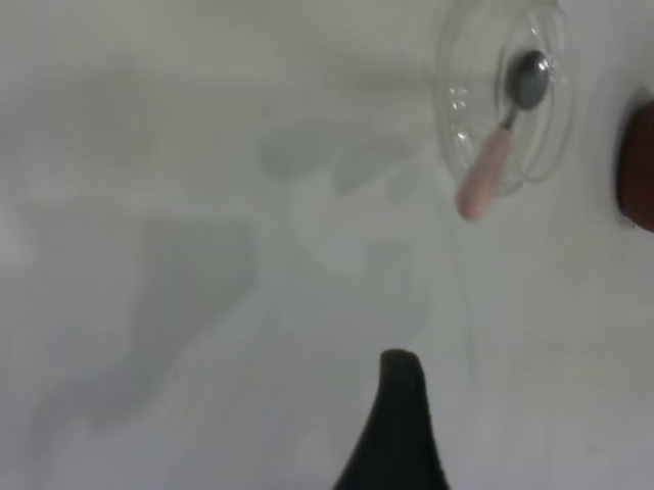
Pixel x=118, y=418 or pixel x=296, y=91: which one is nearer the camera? Between pixel x=296, y=91 and pixel x=118, y=418, the nearer to the camera turns out to be pixel x=118, y=418.
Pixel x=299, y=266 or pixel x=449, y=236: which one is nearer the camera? Between pixel x=449, y=236 and pixel x=299, y=266, the nearer to the camera turns out to be pixel x=299, y=266.
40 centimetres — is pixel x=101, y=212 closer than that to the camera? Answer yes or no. yes
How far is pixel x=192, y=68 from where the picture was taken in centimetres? The image puts pixel x=192, y=68 at a depth of 17 centimetres.
